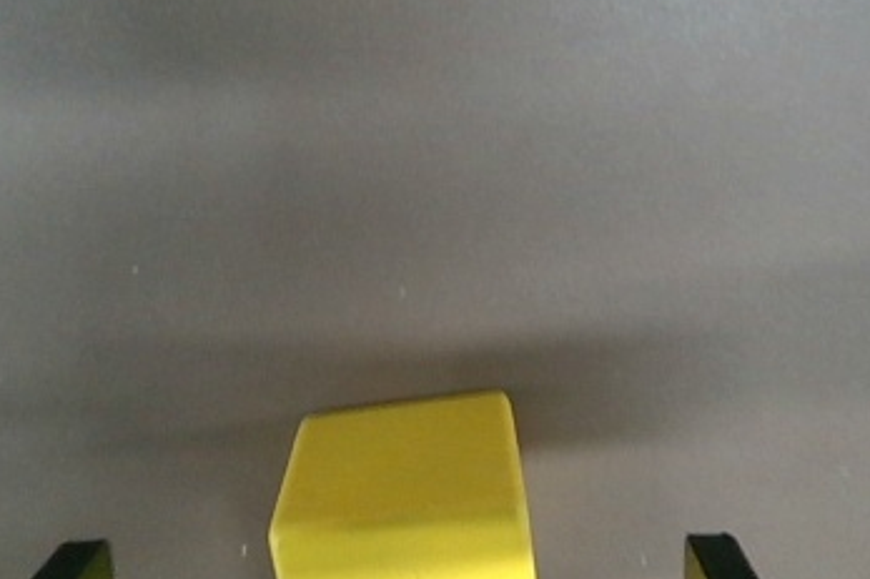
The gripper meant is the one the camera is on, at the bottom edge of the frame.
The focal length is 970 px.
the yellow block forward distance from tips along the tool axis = 18 millimeters
